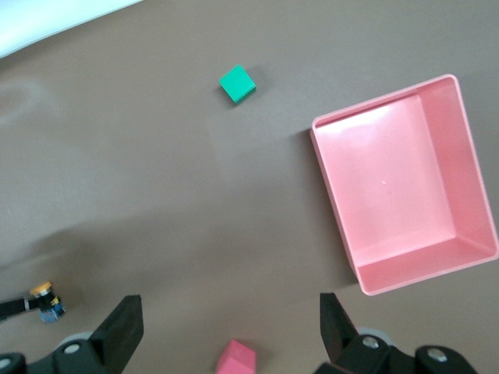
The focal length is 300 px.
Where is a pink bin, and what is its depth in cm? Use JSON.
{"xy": [398, 156], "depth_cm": 59.4}
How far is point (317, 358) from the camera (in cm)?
65.3
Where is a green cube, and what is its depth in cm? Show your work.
Pixel: (236, 82)
Edges: (228, 72), (246, 95)
Span in the image = √((246 − 228)² + (95 − 72)²) = 29 px
True span ≈ 5.4 cm
Depth = focal length × true span ÷ span in the image = 300 × 5.4 ÷ 29 = 55.9 cm
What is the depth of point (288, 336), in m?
0.649
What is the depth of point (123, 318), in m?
0.127
